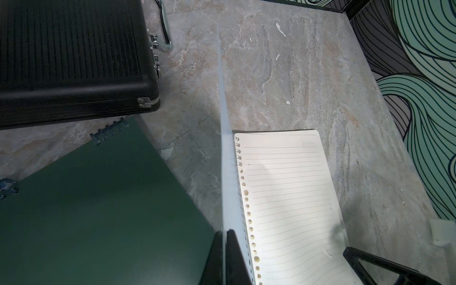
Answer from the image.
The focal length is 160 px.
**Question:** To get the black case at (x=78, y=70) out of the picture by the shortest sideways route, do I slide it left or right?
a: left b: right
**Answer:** a: left

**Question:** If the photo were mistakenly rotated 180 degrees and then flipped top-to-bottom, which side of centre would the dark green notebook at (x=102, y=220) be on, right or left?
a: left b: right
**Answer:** b: right

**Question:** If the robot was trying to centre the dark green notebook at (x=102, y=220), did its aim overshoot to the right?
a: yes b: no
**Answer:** a: yes

